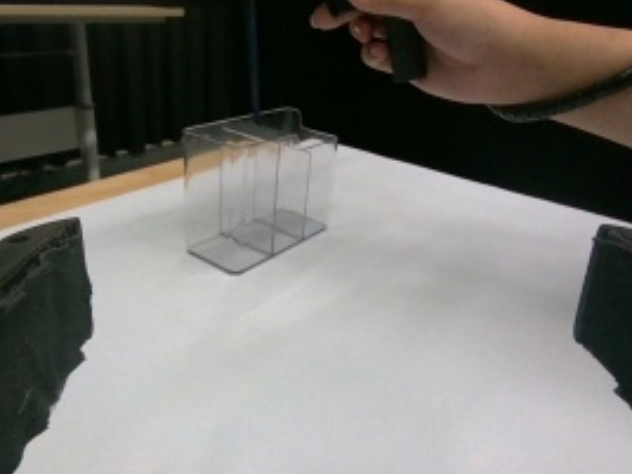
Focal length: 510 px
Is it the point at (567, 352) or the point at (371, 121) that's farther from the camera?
The point at (371, 121)
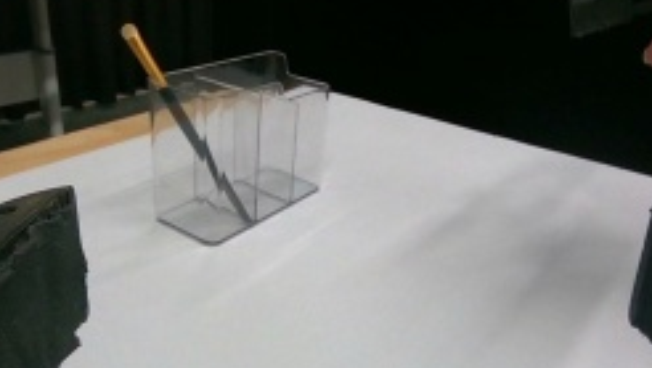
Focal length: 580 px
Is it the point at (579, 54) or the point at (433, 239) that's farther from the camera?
The point at (579, 54)
